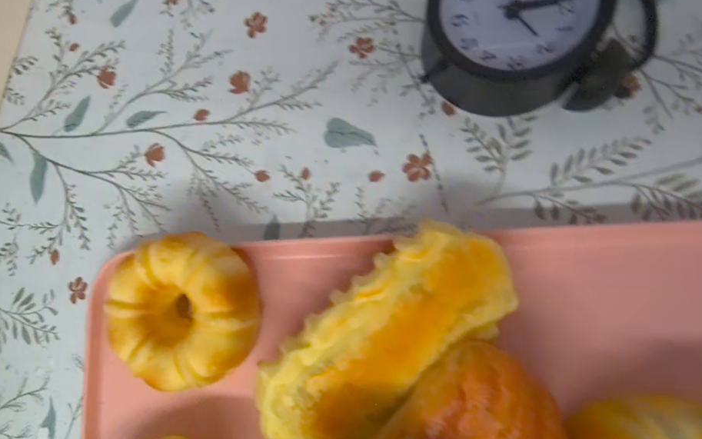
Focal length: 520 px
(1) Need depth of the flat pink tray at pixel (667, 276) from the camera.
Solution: 30.2 cm
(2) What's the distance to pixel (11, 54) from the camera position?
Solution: 36.4 cm
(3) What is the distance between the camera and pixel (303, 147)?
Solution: 33.3 cm
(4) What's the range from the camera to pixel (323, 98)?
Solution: 33.9 cm
